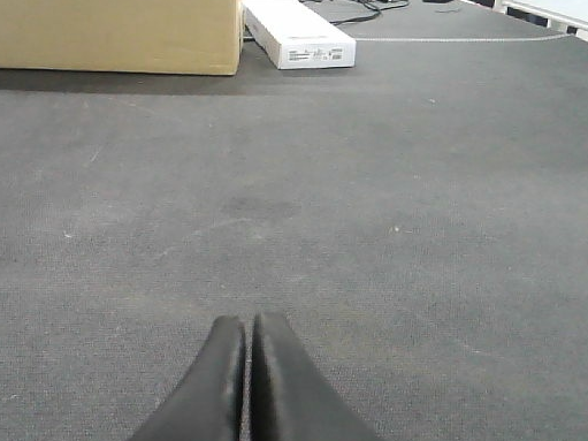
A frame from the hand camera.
**Quick one: depth of the surface at column 228, row 349?**
10 centimetres.

**Quick one: depth of the surface at column 32, row 166?**
59 centimetres.

**Quick one: depth of the surface at column 79, row 439?**
29 centimetres.

**Quick one: depth of the surface at column 585, row 256?**
48 centimetres.

**Quick one: depth of the surface at column 123, row 144?**
66 centimetres.

**Quick one: depth of the surface at column 62, row 31?**
91 centimetres.

**Not the pixel distance, the real one: how far is the surface at column 123, row 144 from the surface at column 62, row 31?**
37 centimetres.

